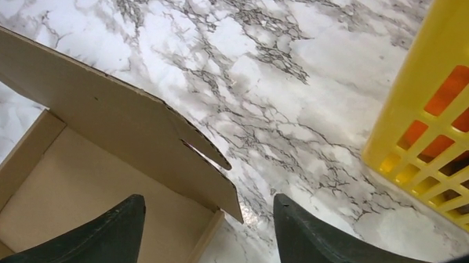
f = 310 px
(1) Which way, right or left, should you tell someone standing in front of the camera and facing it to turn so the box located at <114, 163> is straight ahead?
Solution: Right
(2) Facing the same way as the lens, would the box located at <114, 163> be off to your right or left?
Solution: Left
